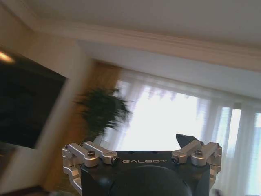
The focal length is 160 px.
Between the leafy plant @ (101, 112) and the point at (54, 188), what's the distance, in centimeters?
145.2 cm
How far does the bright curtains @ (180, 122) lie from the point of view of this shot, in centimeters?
250.5 cm
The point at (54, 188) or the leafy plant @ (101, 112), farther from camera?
the point at (54, 188)
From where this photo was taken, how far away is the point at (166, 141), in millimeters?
2449 mm
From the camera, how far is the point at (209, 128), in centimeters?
240.9 cm
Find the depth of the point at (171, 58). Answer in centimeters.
196.4 cm
